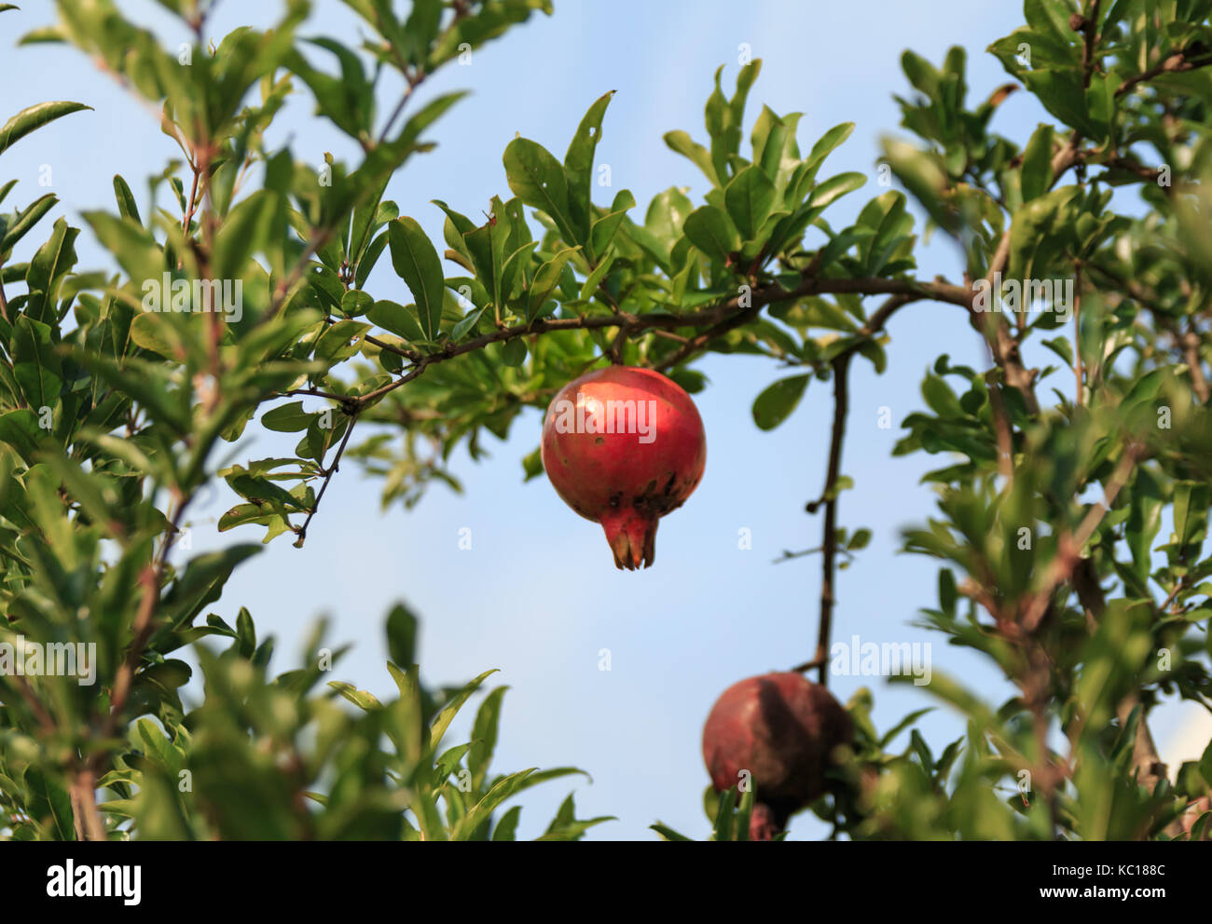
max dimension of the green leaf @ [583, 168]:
7 cm
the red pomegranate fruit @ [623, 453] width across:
8 cm
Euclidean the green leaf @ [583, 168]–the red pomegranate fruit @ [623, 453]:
15 cm
